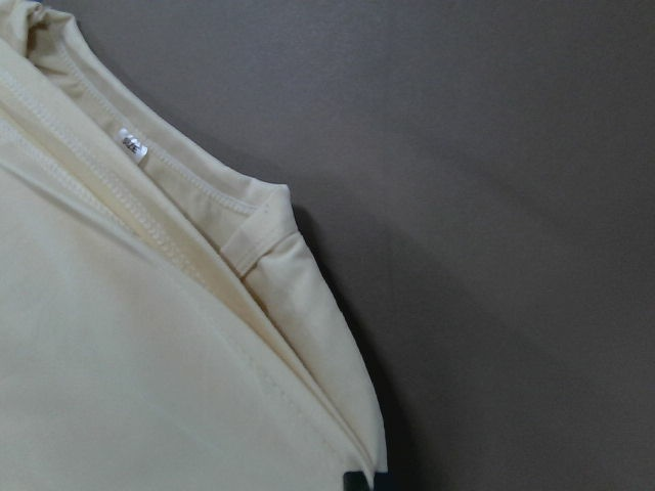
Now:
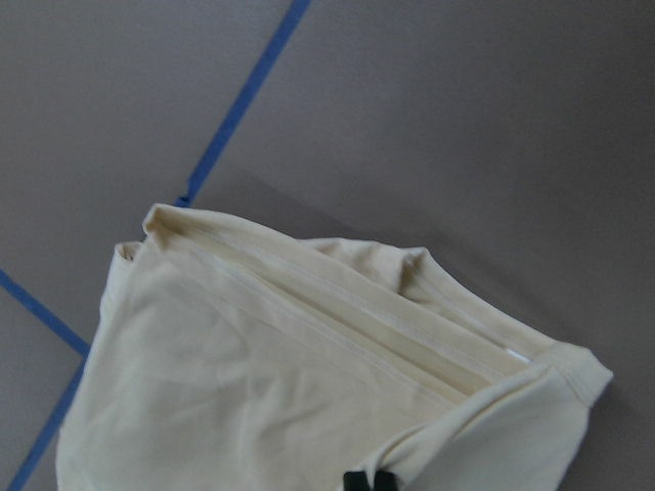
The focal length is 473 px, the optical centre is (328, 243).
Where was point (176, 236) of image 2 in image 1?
out of view
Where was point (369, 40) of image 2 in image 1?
out of view
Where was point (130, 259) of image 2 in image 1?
out of view
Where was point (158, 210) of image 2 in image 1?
out of view
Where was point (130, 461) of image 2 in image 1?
out of view
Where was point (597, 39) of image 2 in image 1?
out of view
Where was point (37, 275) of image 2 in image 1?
out of view
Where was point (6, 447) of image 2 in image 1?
out of view
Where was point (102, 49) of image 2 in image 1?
out of view
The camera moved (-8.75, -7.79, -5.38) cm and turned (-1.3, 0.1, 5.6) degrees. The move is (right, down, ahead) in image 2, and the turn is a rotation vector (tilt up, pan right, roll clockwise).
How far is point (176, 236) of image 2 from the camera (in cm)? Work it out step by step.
Match in image 1: out of view, so can't triangulate
Depth by eye ≈ 28.7 cm
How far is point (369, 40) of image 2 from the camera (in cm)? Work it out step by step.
Match in image 1: out of view, so can't triangulate
Depth by eye ≈ 27.2 cm
